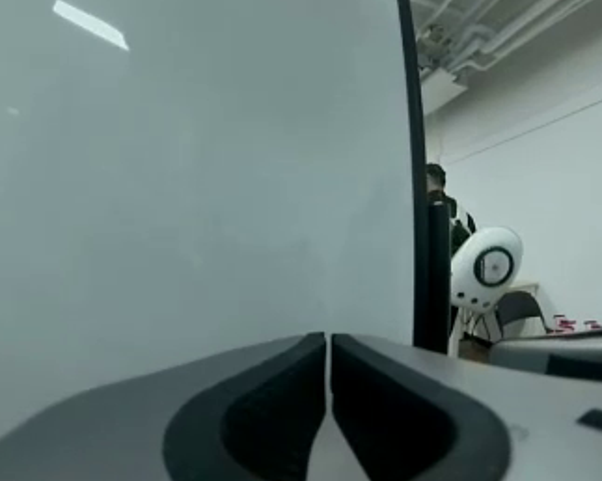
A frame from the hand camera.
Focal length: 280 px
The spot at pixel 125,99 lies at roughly 0.105 metres from the camera.
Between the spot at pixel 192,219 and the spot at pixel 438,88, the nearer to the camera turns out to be the spot at pixel 192,219.
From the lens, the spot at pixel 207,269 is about 0.130 metres away.
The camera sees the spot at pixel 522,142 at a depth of 2.134 metres.
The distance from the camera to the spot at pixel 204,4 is 0.119 metres.
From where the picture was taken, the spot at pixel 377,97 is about 0.198 metres away.
